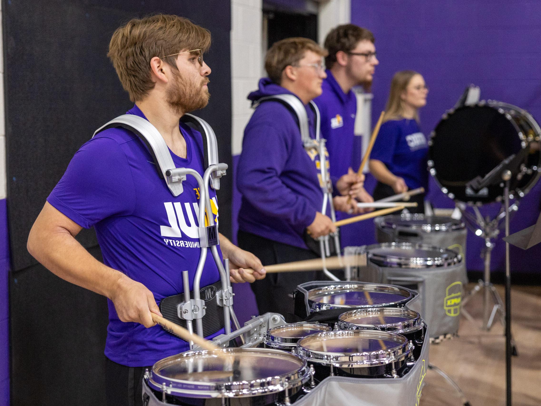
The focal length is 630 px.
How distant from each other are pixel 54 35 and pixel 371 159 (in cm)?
251

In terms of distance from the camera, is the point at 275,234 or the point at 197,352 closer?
the point at 197,352

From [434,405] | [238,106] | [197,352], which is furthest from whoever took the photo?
[238,106]

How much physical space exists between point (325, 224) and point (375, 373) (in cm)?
118

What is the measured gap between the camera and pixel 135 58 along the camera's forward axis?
152 centimetres

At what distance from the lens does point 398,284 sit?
2.33m

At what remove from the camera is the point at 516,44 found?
524cm

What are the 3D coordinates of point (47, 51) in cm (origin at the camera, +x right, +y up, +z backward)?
(-74, 50, -208)

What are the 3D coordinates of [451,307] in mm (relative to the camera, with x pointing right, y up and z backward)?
(693, -399, -2401)

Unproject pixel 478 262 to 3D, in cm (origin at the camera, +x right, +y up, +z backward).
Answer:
(182, -52, -549)

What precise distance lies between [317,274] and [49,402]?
3.81ft

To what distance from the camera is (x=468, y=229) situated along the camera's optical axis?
5.45 metres

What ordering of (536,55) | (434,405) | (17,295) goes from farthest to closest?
(536,55), (434,405), (17,295)

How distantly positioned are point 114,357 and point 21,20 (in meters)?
1.13

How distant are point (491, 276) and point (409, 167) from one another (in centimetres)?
186

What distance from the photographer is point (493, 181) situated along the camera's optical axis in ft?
9.91

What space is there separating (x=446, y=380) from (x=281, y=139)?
5.46 feet

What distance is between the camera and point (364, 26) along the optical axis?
557cm

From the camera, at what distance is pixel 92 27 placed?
231cm

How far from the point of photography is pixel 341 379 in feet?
4.00

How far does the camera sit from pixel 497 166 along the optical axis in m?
3.95

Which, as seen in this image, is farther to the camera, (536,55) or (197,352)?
(536,55)

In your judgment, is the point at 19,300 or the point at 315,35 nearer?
the point at 19,300
